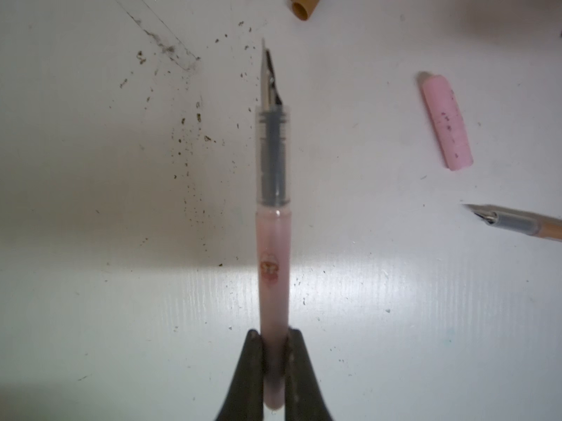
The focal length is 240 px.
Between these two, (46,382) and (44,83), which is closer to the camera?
(44,83)

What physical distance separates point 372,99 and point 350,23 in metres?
0.046

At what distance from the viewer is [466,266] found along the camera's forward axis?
0.170 meters

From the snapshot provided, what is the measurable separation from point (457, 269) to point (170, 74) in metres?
0.232

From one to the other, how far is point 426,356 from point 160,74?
0.261m

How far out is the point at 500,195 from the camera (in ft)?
0.544

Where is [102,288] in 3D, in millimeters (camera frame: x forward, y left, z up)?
(163, 127, -52)

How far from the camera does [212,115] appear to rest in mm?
153

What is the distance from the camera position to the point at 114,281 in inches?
6.39

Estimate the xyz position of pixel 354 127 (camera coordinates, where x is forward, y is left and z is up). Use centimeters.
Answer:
(15.7, -4.8, 5.1)

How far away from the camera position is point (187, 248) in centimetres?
16.2

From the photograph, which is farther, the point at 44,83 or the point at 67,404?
the point at 67,404

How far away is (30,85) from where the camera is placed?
147 mm

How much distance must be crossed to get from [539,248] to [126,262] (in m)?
0.291

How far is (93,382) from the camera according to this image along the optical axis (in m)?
0.170

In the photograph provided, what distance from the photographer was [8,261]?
15.8cm

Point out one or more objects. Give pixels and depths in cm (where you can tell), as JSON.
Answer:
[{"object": "pink cap", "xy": [445, 122], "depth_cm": 15.8}, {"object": "pink pen", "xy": [272, 218]}]
